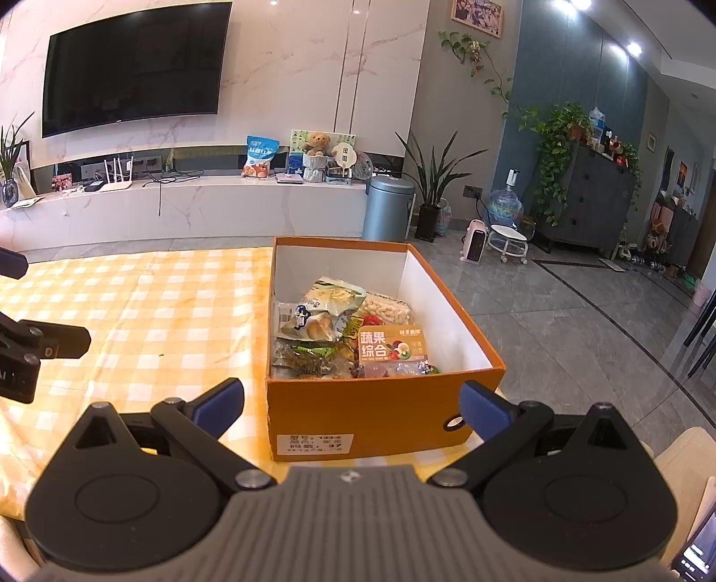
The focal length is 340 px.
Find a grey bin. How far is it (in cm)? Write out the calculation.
Position in the image: (389, 194)
Edges: (366, 207), (410, 210)
Span in pixels = √((410 − 366)² + (210 − 207)²) = 44 px
Actual span ≈ 23.6 cm
Distance from the camera = focal length × actual span / span in pixels = 340 × 23.6 / 44 = 182.4 cm
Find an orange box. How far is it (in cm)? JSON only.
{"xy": [366, 417], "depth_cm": 27.8}
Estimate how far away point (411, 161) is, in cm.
206.1
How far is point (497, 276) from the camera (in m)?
1.811
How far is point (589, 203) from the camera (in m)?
2.254
